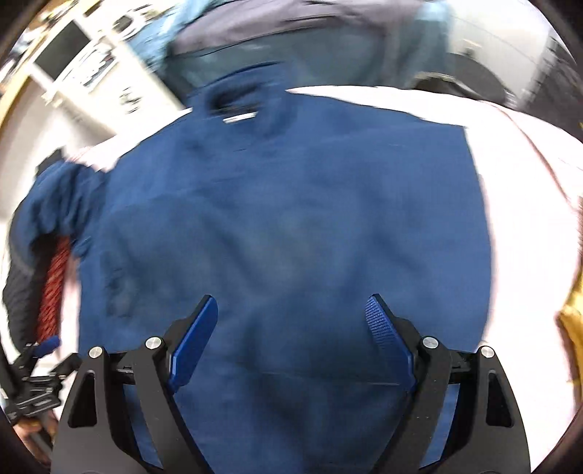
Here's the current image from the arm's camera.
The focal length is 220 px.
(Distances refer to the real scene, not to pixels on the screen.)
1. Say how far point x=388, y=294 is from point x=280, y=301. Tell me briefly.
81 mm or so.
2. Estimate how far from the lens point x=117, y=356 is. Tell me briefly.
64 mm or so.
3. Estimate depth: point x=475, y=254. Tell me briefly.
Looks like 126 mm.
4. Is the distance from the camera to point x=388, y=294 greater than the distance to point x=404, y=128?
nope
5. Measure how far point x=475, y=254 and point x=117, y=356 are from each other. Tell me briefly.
About 224 mm, straight-line.
